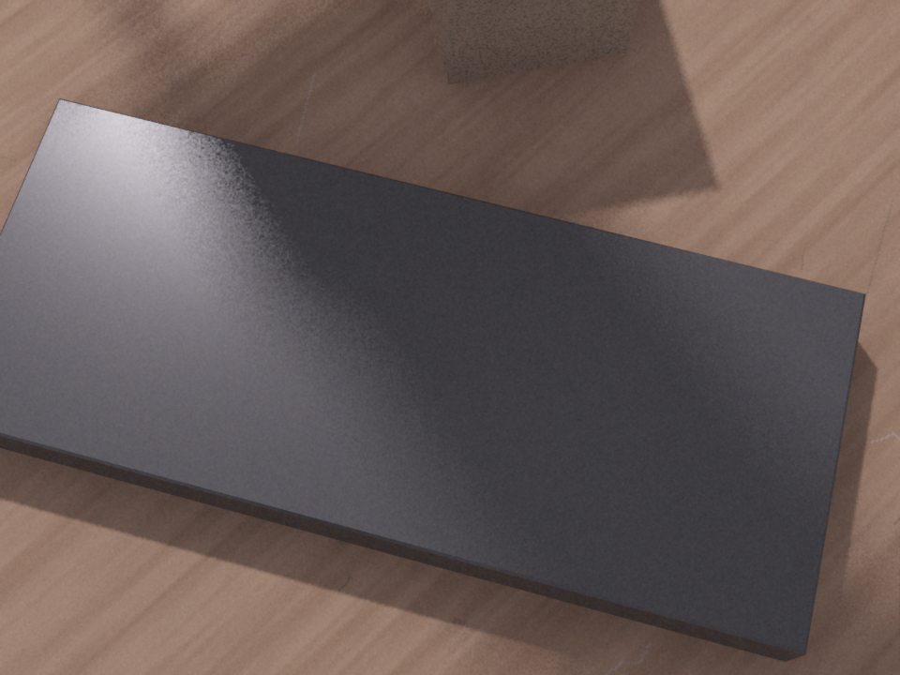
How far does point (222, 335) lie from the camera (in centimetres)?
35.0

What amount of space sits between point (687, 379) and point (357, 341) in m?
0.10

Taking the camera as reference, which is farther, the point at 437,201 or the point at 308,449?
the point at 437,201

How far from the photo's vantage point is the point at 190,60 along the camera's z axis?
0.41 meters

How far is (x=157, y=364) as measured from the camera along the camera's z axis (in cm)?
34.7

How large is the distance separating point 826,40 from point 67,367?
26.9 cm

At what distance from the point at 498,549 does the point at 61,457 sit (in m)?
0.13

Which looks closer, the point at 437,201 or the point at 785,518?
the point at 785,518

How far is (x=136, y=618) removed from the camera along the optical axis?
13.59 inches

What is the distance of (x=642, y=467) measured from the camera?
0.34m

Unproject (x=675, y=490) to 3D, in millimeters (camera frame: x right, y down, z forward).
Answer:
(62, 42, 334)

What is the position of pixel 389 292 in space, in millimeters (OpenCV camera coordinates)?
(-18, -13, 354)

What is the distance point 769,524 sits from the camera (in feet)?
1.08

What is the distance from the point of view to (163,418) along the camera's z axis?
13.45 inches

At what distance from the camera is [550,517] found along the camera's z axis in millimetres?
332

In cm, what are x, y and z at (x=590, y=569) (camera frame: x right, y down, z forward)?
(3.8, 6.3, 32.7)

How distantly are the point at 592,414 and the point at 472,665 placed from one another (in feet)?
0.26

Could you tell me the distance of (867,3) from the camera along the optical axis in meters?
0.41

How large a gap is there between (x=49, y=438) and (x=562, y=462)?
14.4cm

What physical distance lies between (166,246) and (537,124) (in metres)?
0.13
